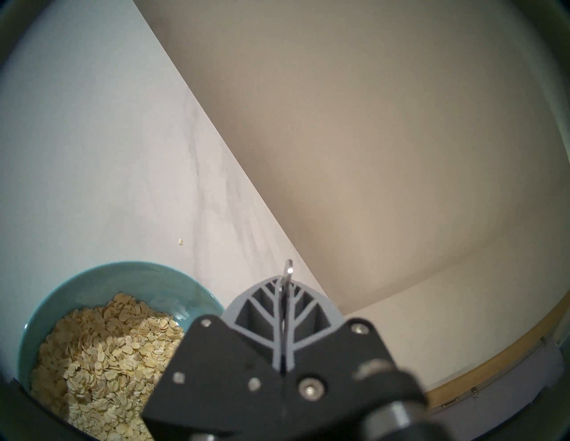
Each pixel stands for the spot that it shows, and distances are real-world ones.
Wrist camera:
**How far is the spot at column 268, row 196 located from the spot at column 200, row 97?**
About 47.1 centimetres.

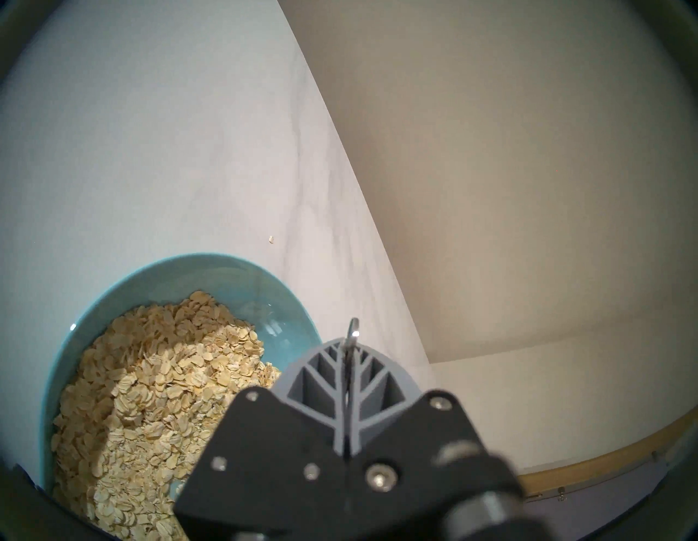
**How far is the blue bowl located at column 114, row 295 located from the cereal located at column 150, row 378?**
About 5.0 centimetres.

